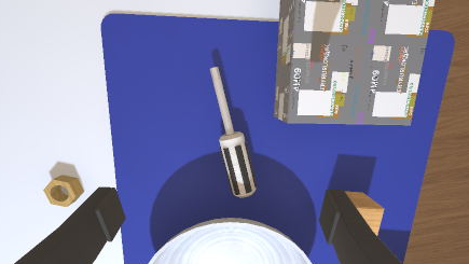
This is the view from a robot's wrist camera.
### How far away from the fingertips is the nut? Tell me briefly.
approx 21.0 cm

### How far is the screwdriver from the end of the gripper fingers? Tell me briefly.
My estimate: 10.0 cm.

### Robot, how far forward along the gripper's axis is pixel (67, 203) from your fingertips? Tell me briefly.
8.7 cm ahead.

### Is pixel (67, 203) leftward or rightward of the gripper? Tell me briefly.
Confirmed: left.

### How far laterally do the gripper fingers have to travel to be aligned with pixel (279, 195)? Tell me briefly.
For pixel (279, 195): 4.7 cm to the right.

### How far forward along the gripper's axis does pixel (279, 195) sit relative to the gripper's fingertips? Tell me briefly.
10.6 cm.

